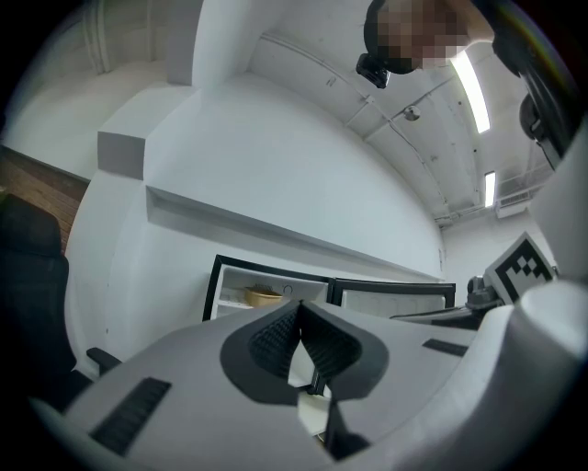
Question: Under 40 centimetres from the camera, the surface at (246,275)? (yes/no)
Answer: no

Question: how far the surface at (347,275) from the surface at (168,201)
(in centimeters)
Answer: 145 centimetres

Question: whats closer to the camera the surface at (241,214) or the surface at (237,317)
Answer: the surface at (237,317)

